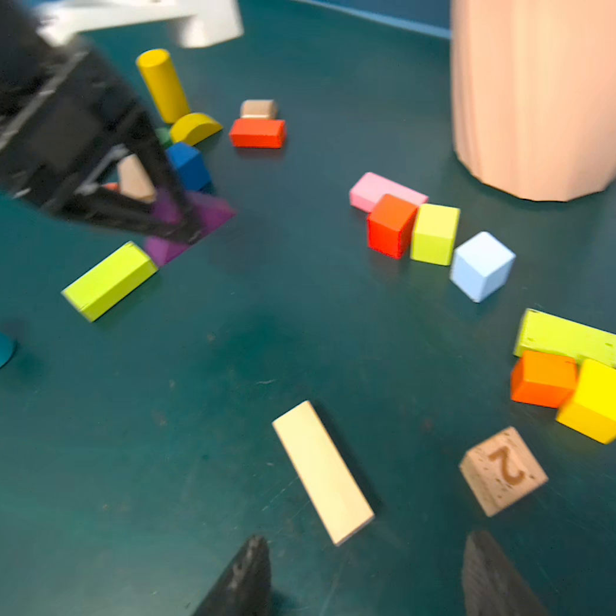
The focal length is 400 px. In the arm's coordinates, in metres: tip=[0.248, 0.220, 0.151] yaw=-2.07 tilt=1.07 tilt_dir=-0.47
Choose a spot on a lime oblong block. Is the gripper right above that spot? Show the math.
Lime oblong block: pixel (109, 279)
Going straight down, the gripper lands at: (373, 597)
Offset right in the picture: about -0.206 m
Offset up in the picture: about 0.196 m
Picture right, in the arm's axes = (cos(yaw), sin(yaw)) = (cos(-2.07), sin(-2.07)) = (-0.479, -0.878)
Picture up, in the arm's axes = (-sin(yaw), cos(yaw)) = (0.878, -0.479)
Move = offset right * picture right + offset up * picture up = -0.206 * (-0.479, -0.878) + 0.196 * (0.878, -0.479) = (0.271, 0.087) m
Target = tip + move = (0.248, 0.220) + (0.271, 0.087) = (0.519, 0.307) m
Length of the move = sqrt(0.271^2 + 0.087^2) = 0.285 m
Lined up (within 0.02 m)? 0.285 >= 0.02, so no
